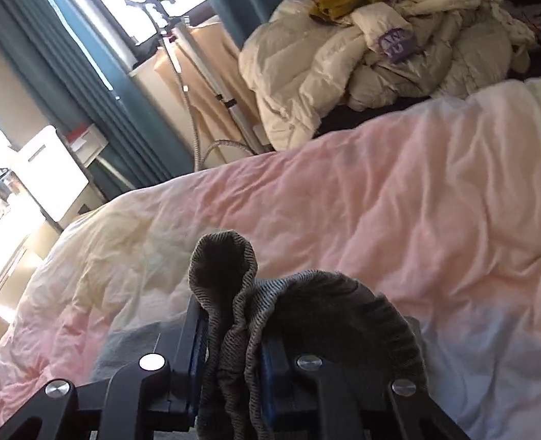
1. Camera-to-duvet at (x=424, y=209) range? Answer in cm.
28.6 cm
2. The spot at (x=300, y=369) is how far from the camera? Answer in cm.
7.9 cm
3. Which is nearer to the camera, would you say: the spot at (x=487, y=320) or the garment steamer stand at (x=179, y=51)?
The spot at (x=487, y=320)
